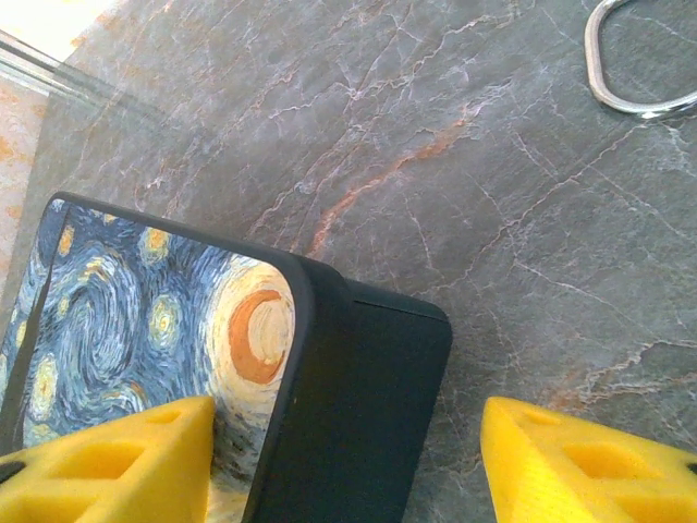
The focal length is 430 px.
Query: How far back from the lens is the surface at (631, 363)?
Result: approximately 4.4 inches
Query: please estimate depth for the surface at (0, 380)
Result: approximately 7.0 inches
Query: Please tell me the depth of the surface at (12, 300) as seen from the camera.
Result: approximately 16.9 inches
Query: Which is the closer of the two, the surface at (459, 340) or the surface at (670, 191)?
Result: the surface at (670, 191)
